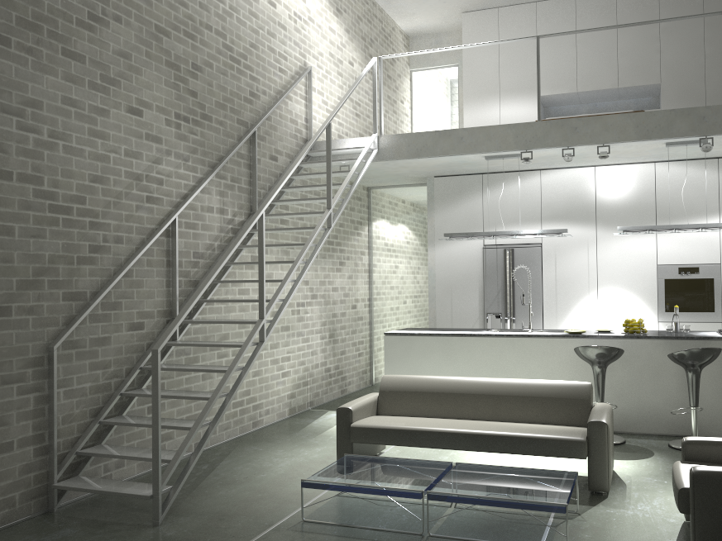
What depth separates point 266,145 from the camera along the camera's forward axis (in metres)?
8.07

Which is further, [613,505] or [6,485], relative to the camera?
[613,505]

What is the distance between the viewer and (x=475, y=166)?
30.4 feet

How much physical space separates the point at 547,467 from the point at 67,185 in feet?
14.3

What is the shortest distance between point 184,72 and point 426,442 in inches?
153

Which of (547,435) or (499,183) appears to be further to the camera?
(499,183)

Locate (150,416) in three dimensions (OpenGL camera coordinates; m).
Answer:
(-1.75, -1.21, -6.06)

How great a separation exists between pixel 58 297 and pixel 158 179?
1.52m

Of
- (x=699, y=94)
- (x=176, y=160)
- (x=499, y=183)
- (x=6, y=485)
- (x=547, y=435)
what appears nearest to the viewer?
(x=6, y=485)

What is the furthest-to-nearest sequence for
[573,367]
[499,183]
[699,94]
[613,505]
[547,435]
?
[699,94], [499,183], [573,367], [547,435], [613,505]

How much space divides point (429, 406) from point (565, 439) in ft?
4.41

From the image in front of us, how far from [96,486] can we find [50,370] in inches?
33.4

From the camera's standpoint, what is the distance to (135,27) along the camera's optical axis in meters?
5.96

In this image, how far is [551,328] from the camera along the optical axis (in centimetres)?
947

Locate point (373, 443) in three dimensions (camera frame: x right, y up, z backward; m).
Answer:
(0.10, -1.36, -5.76)

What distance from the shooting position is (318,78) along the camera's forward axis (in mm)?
9437

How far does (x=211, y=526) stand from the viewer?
4.64 meters

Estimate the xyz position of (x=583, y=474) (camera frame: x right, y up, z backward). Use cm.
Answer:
(176, -161, -582)

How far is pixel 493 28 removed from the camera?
1193 centimetres

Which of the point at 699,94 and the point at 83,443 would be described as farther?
the point at 699,94

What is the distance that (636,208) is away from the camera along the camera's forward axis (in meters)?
9.13

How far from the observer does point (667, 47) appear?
1101 centimetres

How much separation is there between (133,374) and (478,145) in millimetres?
4616
